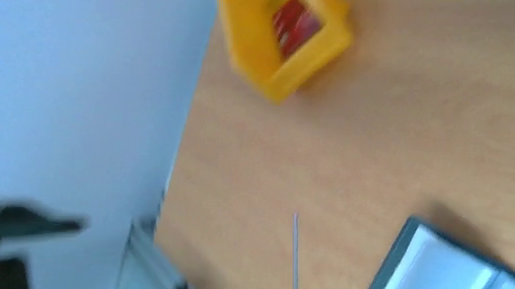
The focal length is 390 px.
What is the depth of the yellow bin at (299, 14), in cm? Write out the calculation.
Real size: about 14.2 cm
Opposite edges: (225, 32), (348, 3)
Size in the image = sqrt((348 - 225)^2 + (32 - 3)^2) = 126 px
Depth = focal length * real size / size in the image = 390 * 14.2 / 126 = 44.0 cm
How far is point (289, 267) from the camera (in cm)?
44.6
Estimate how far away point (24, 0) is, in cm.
52.0
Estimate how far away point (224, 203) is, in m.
0.55
